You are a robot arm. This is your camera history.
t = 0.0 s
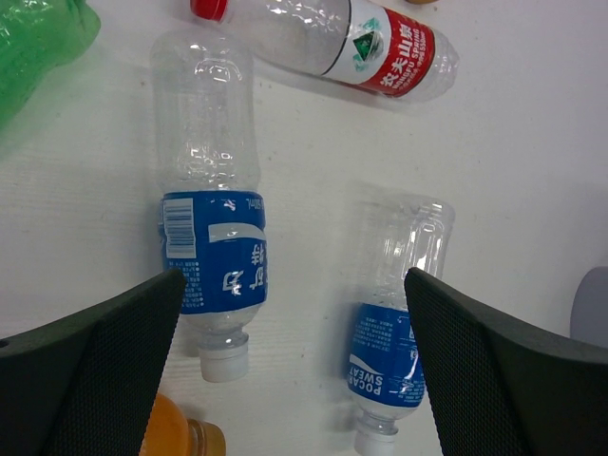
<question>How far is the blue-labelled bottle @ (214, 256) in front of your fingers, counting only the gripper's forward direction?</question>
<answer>about 0.047 metres</answer>
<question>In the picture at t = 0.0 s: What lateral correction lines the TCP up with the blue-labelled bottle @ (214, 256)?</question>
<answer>0.045 metres left</answer>
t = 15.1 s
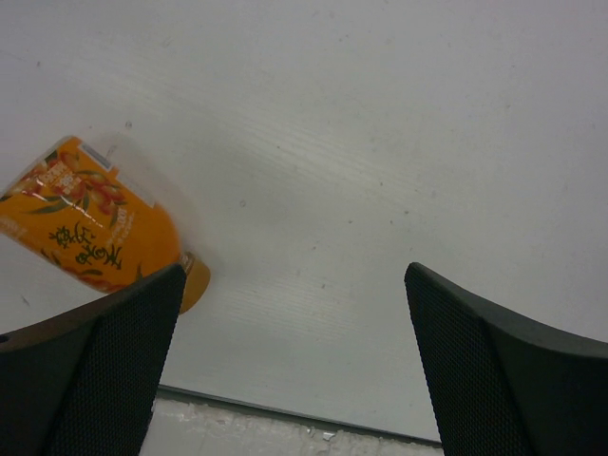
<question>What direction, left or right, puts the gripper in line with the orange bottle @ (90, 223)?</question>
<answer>left</answer>
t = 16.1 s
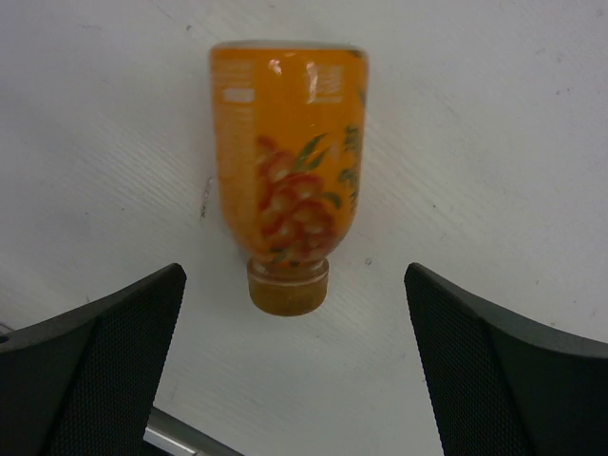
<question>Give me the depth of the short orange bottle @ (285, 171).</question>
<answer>about 0.139 metres</answer>
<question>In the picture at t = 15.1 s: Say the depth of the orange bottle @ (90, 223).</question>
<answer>about 0.188 metres</answer>
